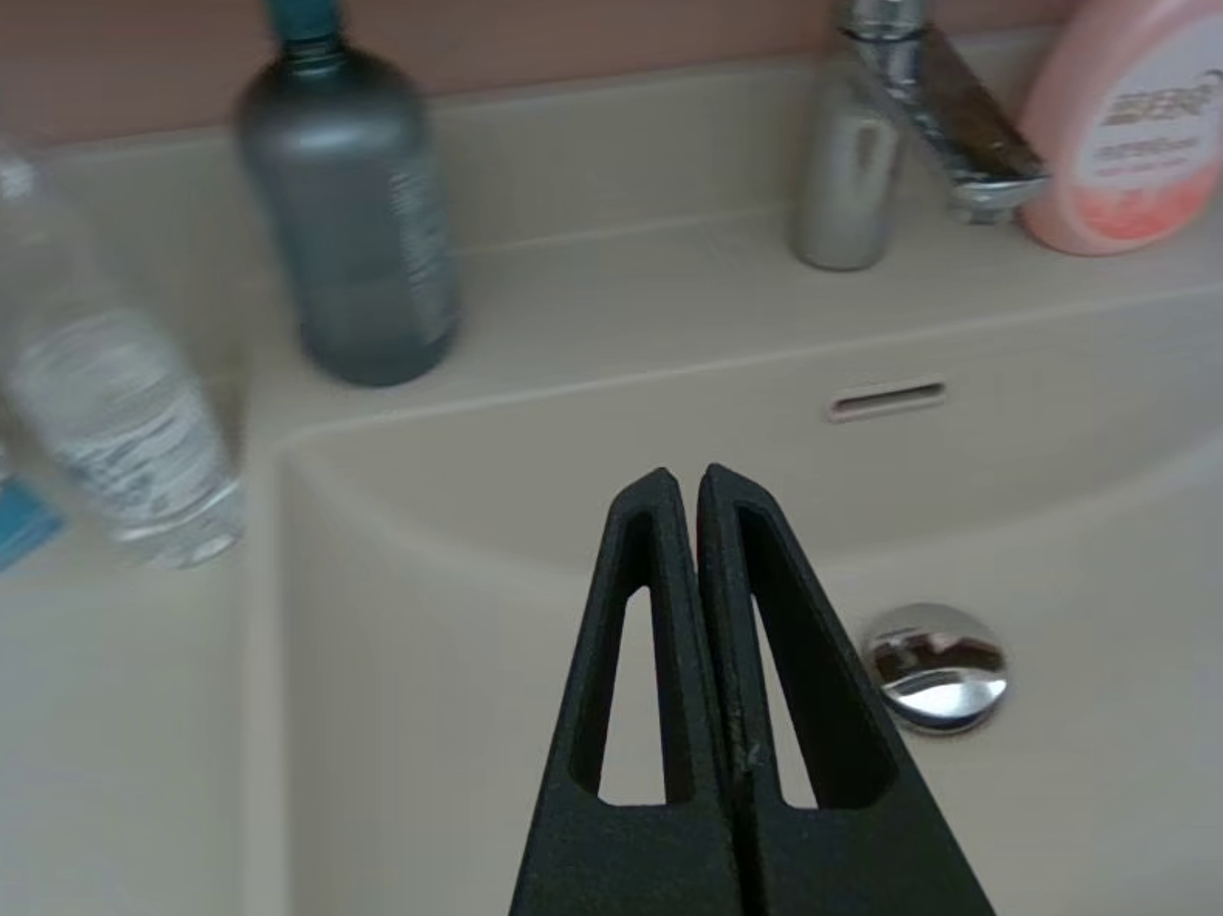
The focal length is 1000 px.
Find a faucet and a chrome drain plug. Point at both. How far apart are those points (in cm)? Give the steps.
Faucet: pixel (897, 79), depth ≈ 41.7 cm
Chrome drain plug: pixel (931, 644), depth ≈ 48.7 cm
Gap in the image plane ≈ 24.8 cm
Depth gap = 48.7 - 41.7 = 7.0 cm
Distance = √(gap in the image plane² + depth gap²) = √(24.8² + 7.0²) = 25.8 cm
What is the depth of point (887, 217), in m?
0.493
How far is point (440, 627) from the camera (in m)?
0.473
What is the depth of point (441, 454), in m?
0.462
